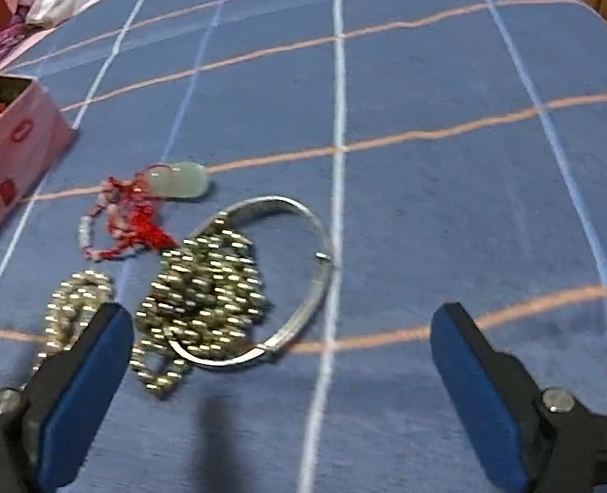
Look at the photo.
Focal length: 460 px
Operator: Do you think the spot at pixel <405, 121> or the spot at pixel <134, 469> is closer to the camera?
Robot: The spot at pixel <134, 469>.
Operator: How far away does the spot at pixel <386, 392> sit from the point where this was shot? A rough figure will do.
Robot: Roughly 13 centimeters.
Operator: Give me the depth of the spot at pixel <487, 52>. A rough figure will do.
Robot: Roughly 20 centimeters.
Operator: Please tell me the depth of the spot at pixel <424, 247> as seen from the camera. A rough figure will do.
Robot: Roughly 15 centimeters.
Operator: distance the spot at pixel <83, 38> and the spot at pixel <134, 469>
A rough figure will do.
Robot: Roughly 36 centimeters.
Operator: quick check: the spot at pixel <136, 162> or the spot at pixel <83, 38> closer to cam?
Robot: The spot at pixel <136, 162>.
Operator: Between the spot at pixel <487, 52> and the spot at pixel <424, 247>, how far is it? A rough figure will do.
Robot: Roughly 11 centimeters.
